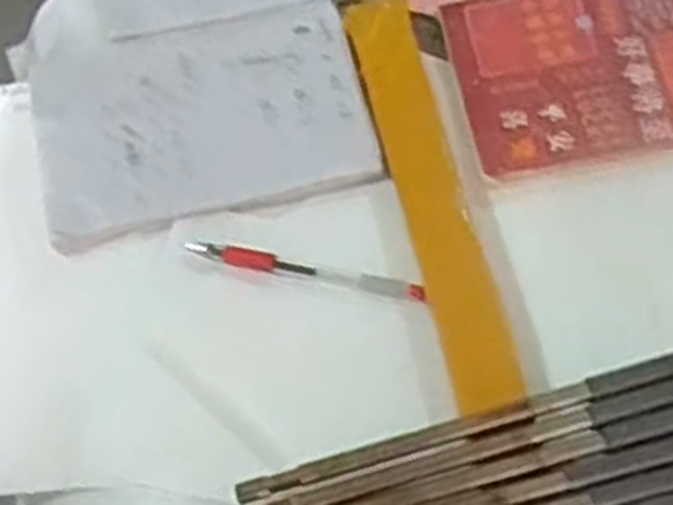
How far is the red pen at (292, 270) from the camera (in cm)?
60.3
